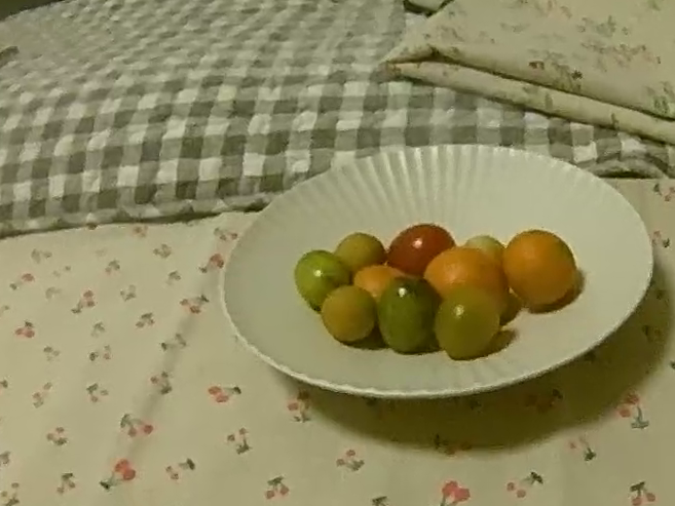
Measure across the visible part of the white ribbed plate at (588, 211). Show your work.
True span ≈ 21.3 cm
Edge pixels: (221, 282), (654, 262)
Span in the image = √((654 − 221)² + (282 − 262)²) = 433 px
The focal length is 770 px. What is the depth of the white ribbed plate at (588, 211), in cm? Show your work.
Depth = focal length × true span / span in the image = 770 × 21.3 / 433 = 37.9 cm
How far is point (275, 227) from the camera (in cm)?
41.8
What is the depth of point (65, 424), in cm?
36.1
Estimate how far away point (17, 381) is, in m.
0.39
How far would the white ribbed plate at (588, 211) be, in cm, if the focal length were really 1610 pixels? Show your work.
Depth = focal length × true span / span in the image = 1610 × 21.3 / 433 = 79.2 cm
